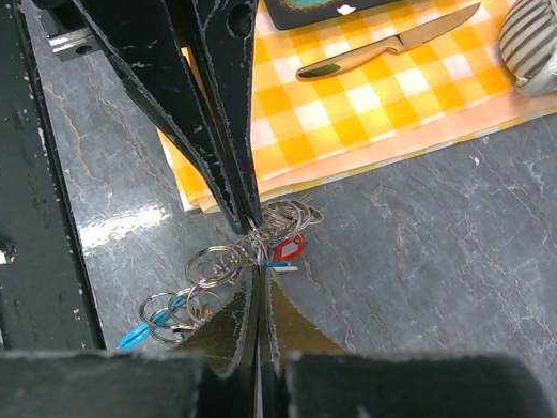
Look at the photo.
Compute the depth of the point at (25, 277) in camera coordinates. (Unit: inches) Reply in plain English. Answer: The point at (25, 277) sits about 12.0 inches away.
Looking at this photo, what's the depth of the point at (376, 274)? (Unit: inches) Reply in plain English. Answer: Close to 13.6 inches.
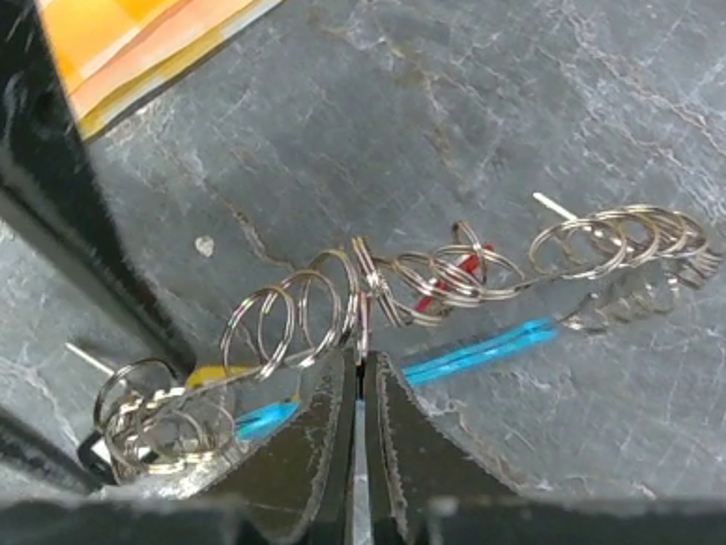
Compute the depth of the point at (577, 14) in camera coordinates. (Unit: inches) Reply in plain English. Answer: The point at (577, 14) sits about 11.1 inches away.
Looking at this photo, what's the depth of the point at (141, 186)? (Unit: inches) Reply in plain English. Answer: Close to 10.4 inches.
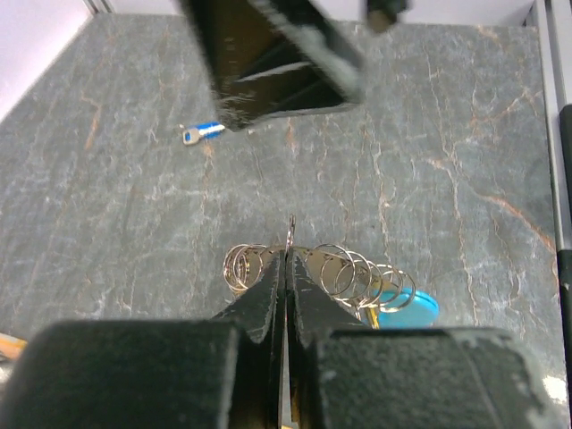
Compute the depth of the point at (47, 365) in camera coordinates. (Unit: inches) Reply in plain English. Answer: The point at (47, 365) sits about 1.2 inches away.
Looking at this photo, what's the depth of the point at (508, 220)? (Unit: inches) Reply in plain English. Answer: Close to 12.9 inches.
